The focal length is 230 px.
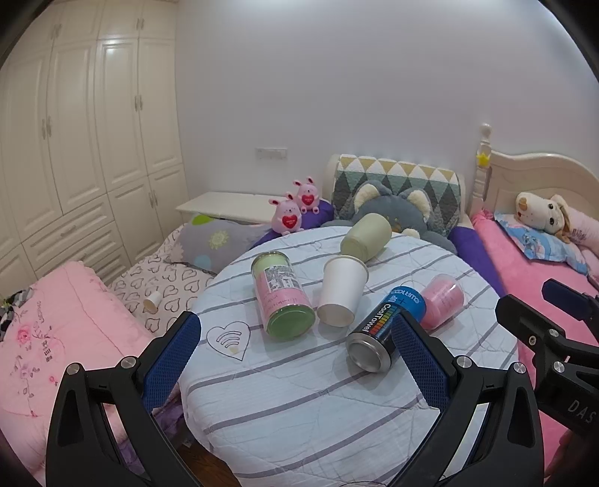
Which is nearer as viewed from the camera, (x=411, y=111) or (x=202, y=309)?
(x=202, y=309)

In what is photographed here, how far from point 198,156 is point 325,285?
5.848 ft

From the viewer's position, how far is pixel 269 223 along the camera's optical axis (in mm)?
1198

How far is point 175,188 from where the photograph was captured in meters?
1.767

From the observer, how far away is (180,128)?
160.3cm

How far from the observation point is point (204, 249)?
1.128m

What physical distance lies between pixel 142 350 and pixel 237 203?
1.152 m

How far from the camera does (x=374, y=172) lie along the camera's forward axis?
1.041 m

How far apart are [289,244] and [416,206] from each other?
0.684m

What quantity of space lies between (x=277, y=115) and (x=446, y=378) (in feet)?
4.867

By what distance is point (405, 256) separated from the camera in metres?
0.443

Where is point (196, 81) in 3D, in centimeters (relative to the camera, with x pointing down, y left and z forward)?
(-127.5, 75.8, 132.4)

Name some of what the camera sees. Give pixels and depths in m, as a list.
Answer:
- white paper cup (343, 290): 0.294 m
- pale green cup (366, 237): 0.411 m
- small cup (152, 301): 0.865 m
- round striped table (300, 393): 0.217 m

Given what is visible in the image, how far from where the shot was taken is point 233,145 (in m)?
1.501

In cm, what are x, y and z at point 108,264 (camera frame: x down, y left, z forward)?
(13.4, 137.5, 129.2)

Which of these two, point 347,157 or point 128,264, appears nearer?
point 347,157

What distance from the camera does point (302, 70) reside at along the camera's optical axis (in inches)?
41.17

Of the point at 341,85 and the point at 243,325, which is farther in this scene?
the point at 341,85
